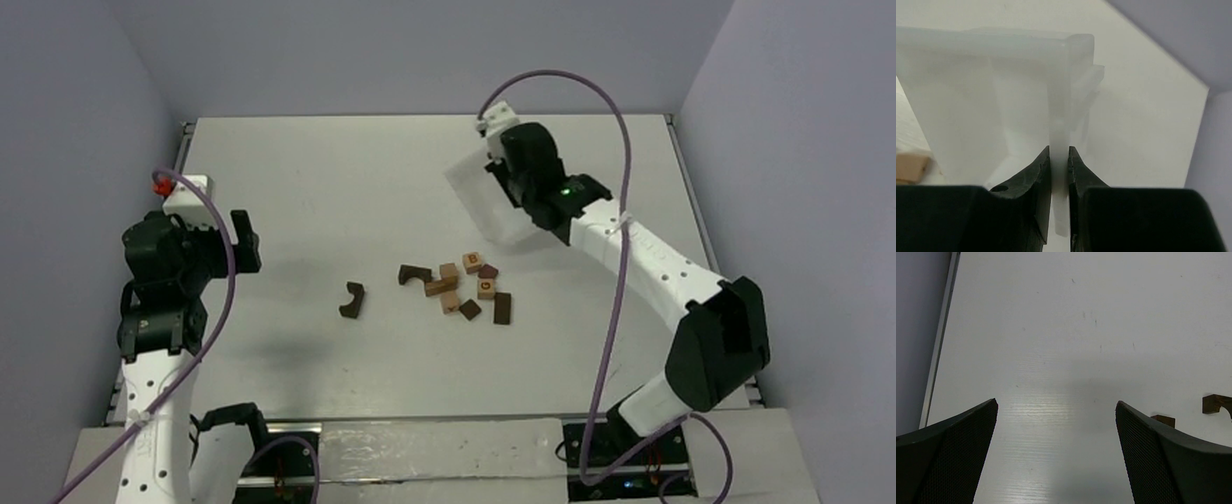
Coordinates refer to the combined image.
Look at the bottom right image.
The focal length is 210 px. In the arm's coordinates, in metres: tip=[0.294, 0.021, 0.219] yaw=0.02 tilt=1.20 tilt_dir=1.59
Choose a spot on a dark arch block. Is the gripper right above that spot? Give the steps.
Dark arch block: at (1216, 403)
Going straight down, the gripper lands at: (1060, 429)
Error right in the image: about 0.257 m
Error up in the image: about 0.040 m
Image right, in the arm's axes = (cos(yaw), sin(yaw)) = (cos(0.02), sin(0.02)) = (1.000, 0.020)
Image up, in the arm's axes = (-sin(yaw), cos(yaw)) = (-0.020, 1.000)
Move = error right * image right + error up * image up = 0.257 * (1.000, 0.020) + 0.040 * (-0.020, 1.000) = (0.256, 0.045) m
Target = tip + move = (0.294, 0.021) + (0.256, 0.045) = (0.550, 0.066) m
Distance to move = sqrt(0.256^2 + 0.045^2) = 0.260 m
Lined up (within 0.02 m)? 0.260 >= 0.02, so no
